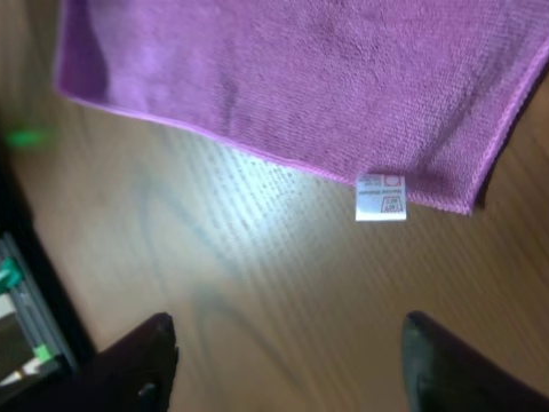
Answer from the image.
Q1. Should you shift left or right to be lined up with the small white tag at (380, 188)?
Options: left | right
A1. right

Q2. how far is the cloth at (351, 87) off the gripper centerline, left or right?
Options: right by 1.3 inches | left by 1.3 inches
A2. right by 1.3 inches

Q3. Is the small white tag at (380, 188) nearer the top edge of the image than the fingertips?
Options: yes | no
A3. yes

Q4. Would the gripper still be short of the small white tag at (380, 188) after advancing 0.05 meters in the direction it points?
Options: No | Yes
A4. Yes

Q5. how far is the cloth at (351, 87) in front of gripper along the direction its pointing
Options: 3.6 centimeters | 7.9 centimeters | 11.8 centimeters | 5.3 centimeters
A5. 11.8 centimeters

